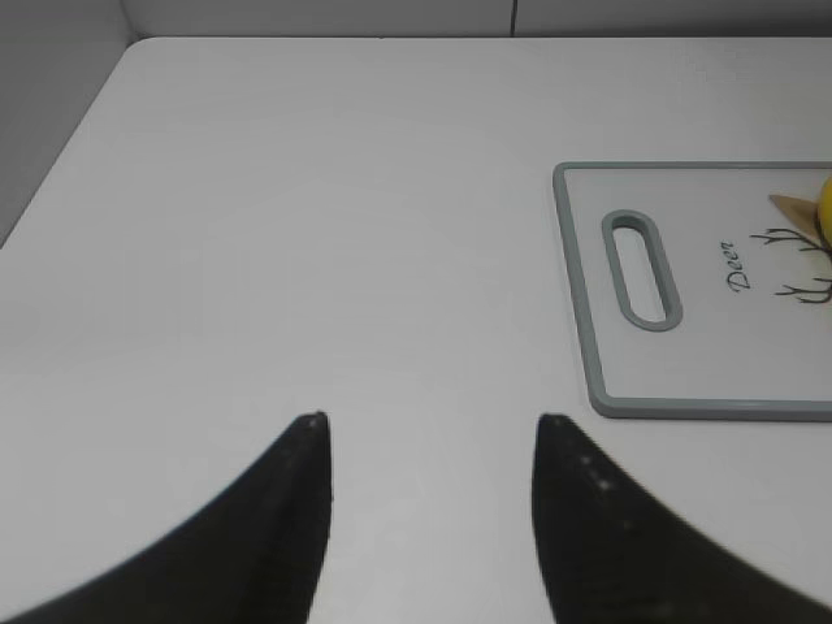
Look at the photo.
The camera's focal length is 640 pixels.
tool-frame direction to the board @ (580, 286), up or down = Down.
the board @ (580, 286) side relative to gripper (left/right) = Right.
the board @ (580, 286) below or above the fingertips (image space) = Above.
